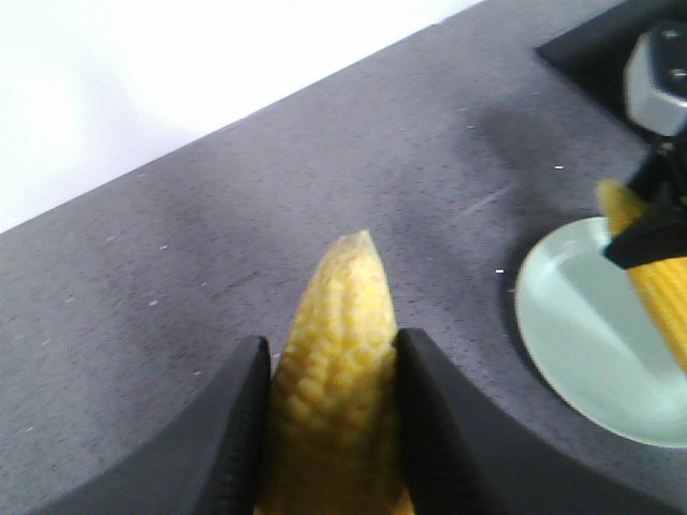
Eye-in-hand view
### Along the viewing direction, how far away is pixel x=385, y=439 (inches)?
That's 3.0in.

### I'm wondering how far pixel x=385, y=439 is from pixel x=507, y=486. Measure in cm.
I'd say 1.8cm.

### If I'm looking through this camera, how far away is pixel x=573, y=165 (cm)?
Its depth is about 55.4cm.

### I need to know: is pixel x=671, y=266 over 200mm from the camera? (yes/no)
yes

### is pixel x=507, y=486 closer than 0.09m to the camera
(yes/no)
yes

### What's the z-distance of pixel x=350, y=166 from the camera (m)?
Maybe 0.562m.

